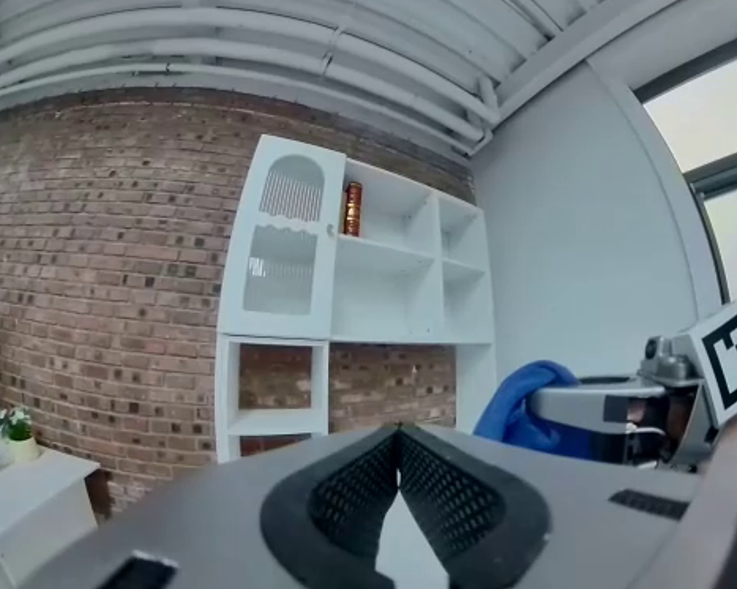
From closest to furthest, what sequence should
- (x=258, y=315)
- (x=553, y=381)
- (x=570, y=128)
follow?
(x=553, y=381)
(x=258, y=315)
(x=570, y=128)

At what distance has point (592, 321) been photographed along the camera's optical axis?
794mm

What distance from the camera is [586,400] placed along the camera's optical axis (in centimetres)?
11.5

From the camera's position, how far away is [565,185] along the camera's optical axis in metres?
0.95

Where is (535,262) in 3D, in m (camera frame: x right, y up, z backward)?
(0.891, 0.181, -1.094)

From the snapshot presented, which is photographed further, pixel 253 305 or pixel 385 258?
pixel 385 258

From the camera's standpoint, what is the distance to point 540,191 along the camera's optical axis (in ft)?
3.56

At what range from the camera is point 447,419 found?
1.11 m

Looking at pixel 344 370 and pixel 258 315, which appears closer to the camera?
pixel 258 315

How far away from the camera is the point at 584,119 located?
811 mm

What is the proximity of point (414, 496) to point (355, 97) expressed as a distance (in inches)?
62.13

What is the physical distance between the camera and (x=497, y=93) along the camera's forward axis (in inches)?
47.22

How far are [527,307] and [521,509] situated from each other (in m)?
1.35

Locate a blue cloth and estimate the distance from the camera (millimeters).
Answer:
(507, 405), 154 millimeters

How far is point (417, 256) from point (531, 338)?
789 mm

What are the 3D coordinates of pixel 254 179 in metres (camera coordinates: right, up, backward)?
(-0.353, 0.354, -0.676)

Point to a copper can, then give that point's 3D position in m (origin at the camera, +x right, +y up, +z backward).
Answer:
(354, 210), at (-0.057, 0.315, -0.879)

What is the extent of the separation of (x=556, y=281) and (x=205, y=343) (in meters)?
1.57

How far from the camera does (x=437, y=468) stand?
0.07m
